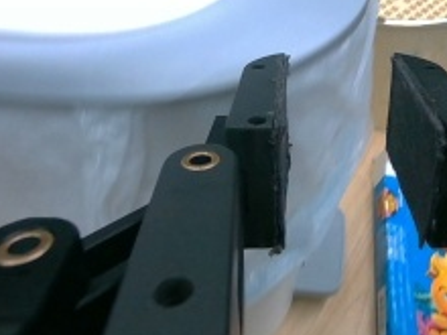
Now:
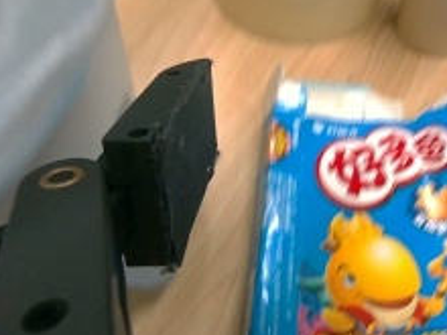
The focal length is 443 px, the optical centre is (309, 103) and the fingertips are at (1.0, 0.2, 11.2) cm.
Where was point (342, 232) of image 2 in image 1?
[439, 265]
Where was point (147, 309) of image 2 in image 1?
[312, 313]
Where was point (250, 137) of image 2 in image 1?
[363, 201]
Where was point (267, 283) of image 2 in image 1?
[394, 295]
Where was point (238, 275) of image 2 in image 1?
[369, 291]
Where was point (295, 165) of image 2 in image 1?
[403, 218]
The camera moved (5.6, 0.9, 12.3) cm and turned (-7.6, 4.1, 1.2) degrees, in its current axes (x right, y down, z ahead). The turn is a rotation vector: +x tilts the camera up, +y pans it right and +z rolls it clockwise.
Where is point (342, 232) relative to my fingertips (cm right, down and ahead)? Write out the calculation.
Same point in image 1: (439, 265)
Lens distortion: small
Without the rotation = (439, 265) rotated by (7.6, -4.1, -1.2) degrees = (404, 197)
Parallax in x = 404 - 342 = 62 px
Pixels from centre = 404 - 309 = 95 px
Depth = (focal length * move right - pixels from centre * move ahead) / parallax = (443 * 5.6 - 95 * 12.3) / 62 = (2480.8 - 1168.5) / 62 = 1312.3 / 62 = 21.2 cm
Right of the camera = (x - centre x) * depth / focal length = (342 - 309) * 21.2 / 443 = 1.6 cm
Down from the camera = (y - centre y) * depth / focal length = (232 - 103) * 21.2 / 443 = 6.2 cm
Offset = (right, down, depth) - fingertips = (1.6, 6.2, 21.2) - (1.0, 0.2, 11.2) = (0.6, 6.0, 10.0) cm
If I closed now, would that point be between the fingertips? no
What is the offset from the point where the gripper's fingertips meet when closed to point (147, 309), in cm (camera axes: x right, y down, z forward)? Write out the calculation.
Same point in image 1: (312, 313)
Lens distortion: small
Without the rotation = (312, 313) rotated by (7.6, -4.1, -1.2) degrees = (284, 245)
Parallax in x = 284 - 147 = 137 px
Pixels from centre = 284 - 309 = -25 px
Depth = (focal length * move right - pixels from centre * move ahead) / parallax = (443 * 5.6 - (-25) * 12.3) / 137 = (2480.8 - (-307.5)) / 137 = 2788.3 / 137 = 20.4 cm
Right of the camera = (x - centre x) * depth / focal length = (147 - 309) * 20.4 / 443 = -7.5 cm
Down from the camera = (y - centre y) * depth / focal length = (309 - 103) * 20.4 / 443 = 9.5 cm
Offset = (right, down, depth) - fingertips = (-7.5, 9.5, 20.4) - (1.0, 0.2, 11.2) = (-8.5, 9.3, 9.2) cm
If I closed now, would that point be between the fingertips? no
